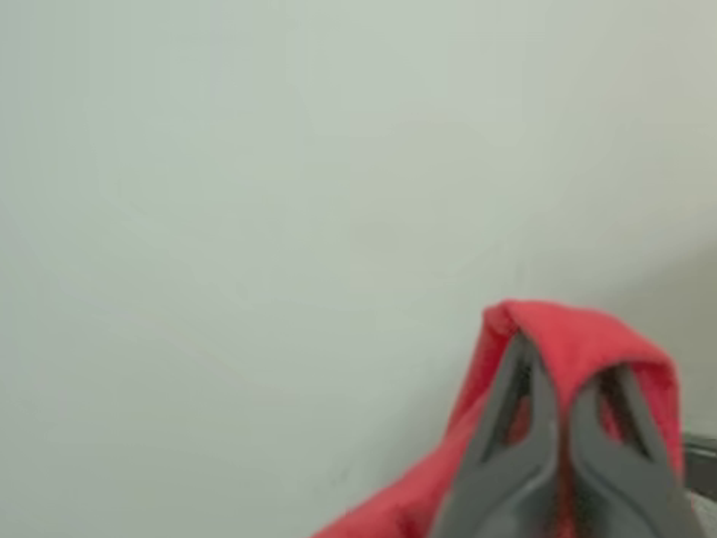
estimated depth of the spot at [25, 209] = 52.4 centimeters
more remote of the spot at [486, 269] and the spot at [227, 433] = The spot at [486, 269]
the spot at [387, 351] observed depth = 71.2 centimeters
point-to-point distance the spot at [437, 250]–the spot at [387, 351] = 10.6 centimeters
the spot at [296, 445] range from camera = 68.8 centimeters
